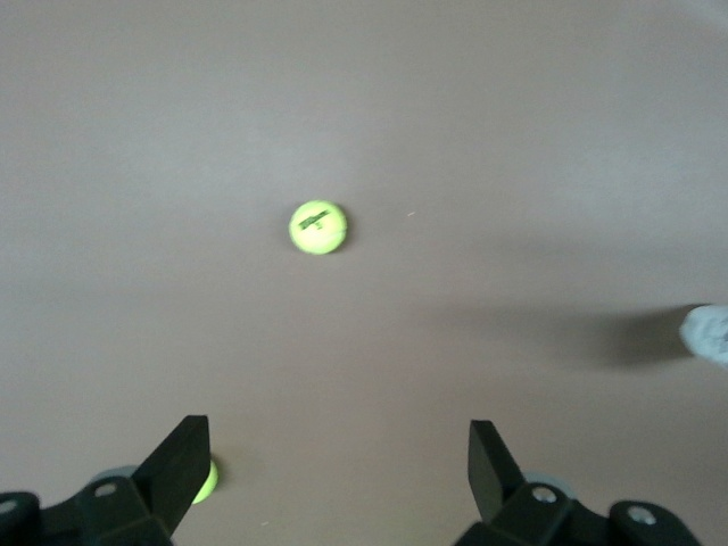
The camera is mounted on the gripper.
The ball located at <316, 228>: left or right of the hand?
I'd say left.
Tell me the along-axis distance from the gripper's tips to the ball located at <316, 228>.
Looks like 38.8 centimetres.
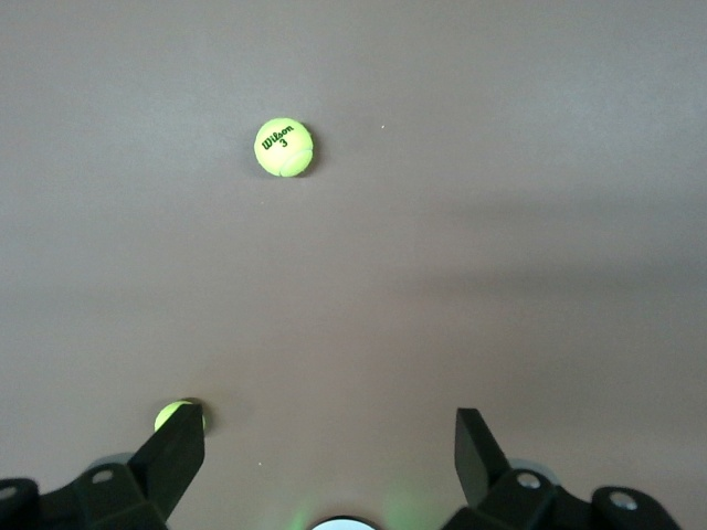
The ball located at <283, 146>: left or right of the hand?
I'd say left.
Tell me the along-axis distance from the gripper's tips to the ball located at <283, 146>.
Looks like 33.7 centimetres.
